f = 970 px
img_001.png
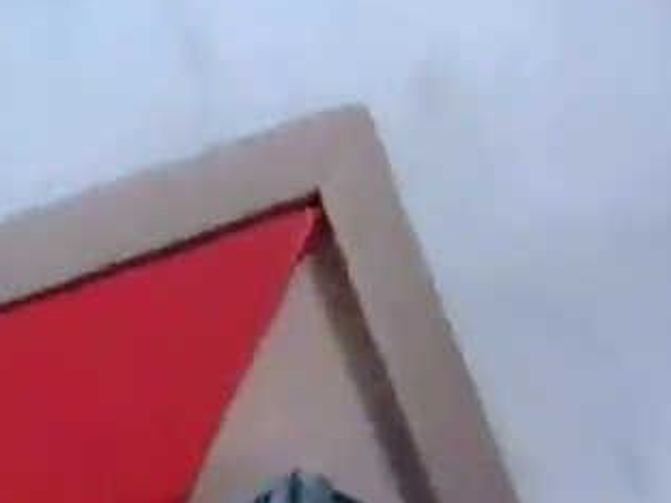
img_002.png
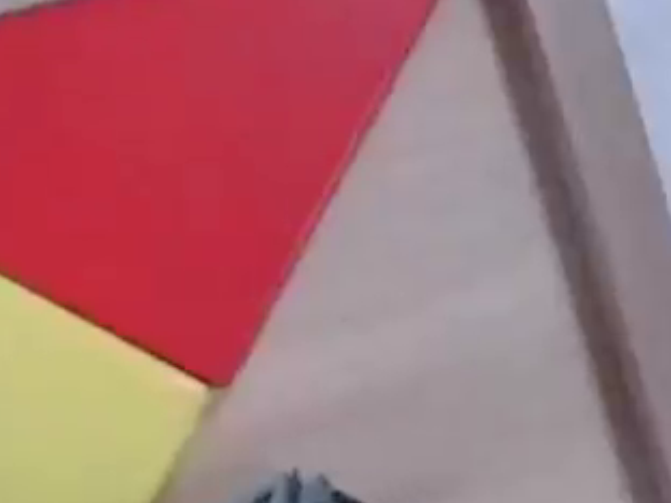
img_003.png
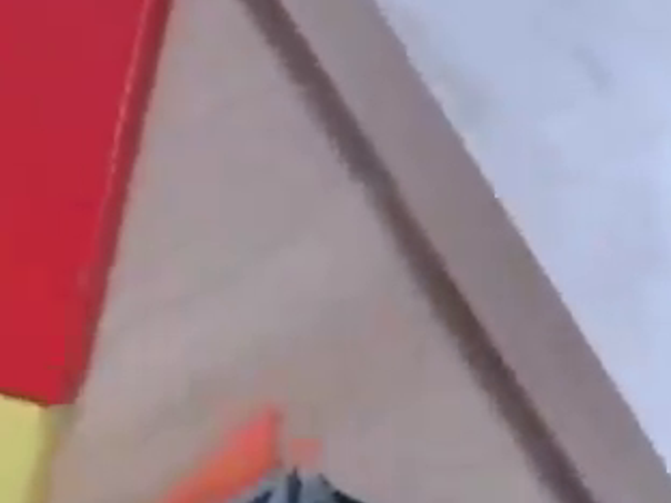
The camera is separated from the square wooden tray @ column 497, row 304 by 119 millimeters.
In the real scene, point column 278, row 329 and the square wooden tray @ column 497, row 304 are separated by 28 millimeters, point to point.
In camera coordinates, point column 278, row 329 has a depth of 124 millimeters.
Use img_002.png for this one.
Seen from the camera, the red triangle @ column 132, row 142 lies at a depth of 117 millimeters.
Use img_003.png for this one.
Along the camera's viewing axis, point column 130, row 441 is 124 millimeters out.
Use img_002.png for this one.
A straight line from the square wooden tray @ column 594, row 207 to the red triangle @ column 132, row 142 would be 57 millimeters long.
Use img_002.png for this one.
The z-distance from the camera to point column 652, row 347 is 123 millimeters.
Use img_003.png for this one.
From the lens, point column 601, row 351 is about 124 millimeters away.
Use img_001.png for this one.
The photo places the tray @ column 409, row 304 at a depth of 122 millimeters.
